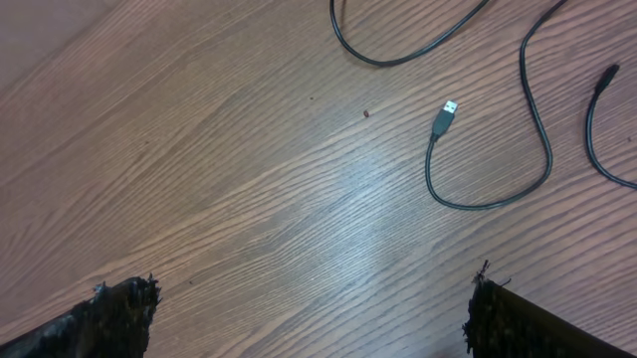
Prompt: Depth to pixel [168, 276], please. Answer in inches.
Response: I'd say 16.6in.

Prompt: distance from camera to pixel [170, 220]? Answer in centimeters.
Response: Somewhere near 43.2cm.

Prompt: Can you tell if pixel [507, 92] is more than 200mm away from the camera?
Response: yes

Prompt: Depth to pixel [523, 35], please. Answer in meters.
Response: It's about 0.349m away.

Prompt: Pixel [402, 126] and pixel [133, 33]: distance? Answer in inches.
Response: Looks like 17.2in.

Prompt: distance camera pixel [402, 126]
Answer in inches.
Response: Maybe 14.5in.

